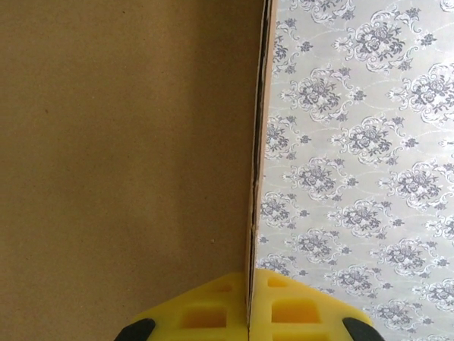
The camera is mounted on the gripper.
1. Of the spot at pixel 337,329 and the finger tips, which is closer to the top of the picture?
the finger tips
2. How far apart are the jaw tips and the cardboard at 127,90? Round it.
3 in
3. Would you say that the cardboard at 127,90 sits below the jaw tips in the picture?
no
